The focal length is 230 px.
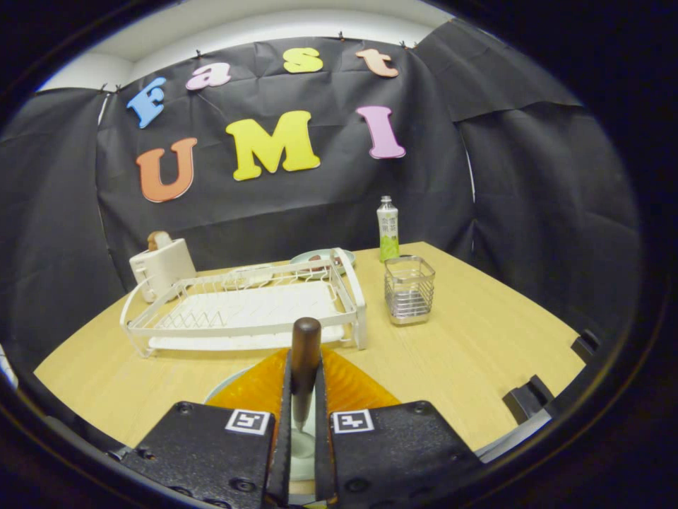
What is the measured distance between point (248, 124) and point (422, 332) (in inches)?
38.59

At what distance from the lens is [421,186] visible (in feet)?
2.993

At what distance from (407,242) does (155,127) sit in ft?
4.328

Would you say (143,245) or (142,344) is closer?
(142,344)

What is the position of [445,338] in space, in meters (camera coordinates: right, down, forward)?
(0.178, 0.151, 0.317)

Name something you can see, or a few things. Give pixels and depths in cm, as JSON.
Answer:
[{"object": "worktop", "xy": [470, 353], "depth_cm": 26.6}]

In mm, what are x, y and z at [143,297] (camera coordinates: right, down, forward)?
(-560, 144, 466)

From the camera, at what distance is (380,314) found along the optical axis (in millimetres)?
417

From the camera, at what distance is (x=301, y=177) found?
83.3cm

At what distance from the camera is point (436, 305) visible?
0.421 m

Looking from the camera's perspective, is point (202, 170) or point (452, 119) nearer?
point (202, 170)

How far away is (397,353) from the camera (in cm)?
30.4

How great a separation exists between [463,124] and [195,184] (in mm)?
1280

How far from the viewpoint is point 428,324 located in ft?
1.188

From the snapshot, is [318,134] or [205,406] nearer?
[205,406]

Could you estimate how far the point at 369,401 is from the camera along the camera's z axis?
8.1 cm

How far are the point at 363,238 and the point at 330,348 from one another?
25.97 inches

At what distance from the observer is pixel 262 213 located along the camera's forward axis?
83.8cm
